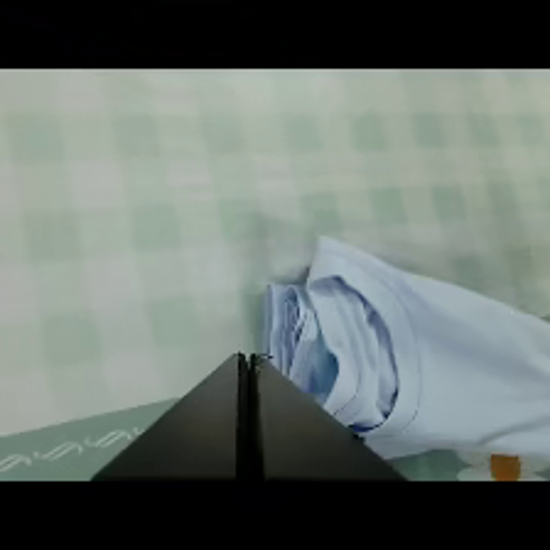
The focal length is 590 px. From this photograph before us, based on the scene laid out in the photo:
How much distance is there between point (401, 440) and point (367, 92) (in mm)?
334

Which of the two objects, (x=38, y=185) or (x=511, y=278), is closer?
(x=38, y=185)

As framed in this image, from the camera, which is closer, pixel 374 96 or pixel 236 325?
pixel 236 325

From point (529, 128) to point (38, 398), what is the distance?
592 millimetres

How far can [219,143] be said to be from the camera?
50.3cm

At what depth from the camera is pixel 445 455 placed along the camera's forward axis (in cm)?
52.9

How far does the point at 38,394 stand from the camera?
0.40 metres

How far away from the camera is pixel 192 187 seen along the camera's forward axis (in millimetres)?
484

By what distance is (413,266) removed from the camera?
1.838ft

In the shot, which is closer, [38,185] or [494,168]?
[38,185]

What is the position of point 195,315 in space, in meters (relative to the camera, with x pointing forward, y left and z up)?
(0.462, 0.048, -0.024)

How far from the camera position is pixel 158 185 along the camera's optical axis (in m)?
0.47

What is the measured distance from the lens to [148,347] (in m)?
0.44

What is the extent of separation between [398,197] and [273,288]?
6.80 inches

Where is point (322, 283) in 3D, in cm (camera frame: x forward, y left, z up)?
(50.0, -5.6, 0.1)

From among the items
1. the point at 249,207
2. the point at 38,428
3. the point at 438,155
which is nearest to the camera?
the point at 38,428

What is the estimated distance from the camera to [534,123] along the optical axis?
0.68m

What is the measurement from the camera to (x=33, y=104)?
17.49 inches

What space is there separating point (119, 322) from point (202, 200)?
0.405 ft

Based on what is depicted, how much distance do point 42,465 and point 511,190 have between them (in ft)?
1.75

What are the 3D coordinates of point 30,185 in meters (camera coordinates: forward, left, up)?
(0.430, 0.165, 0.073)

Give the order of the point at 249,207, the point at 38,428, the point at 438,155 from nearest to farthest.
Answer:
1. the point at 38,428
2. the point at 249,207
3. the point at 438,155

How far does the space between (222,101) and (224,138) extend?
35 millimetres
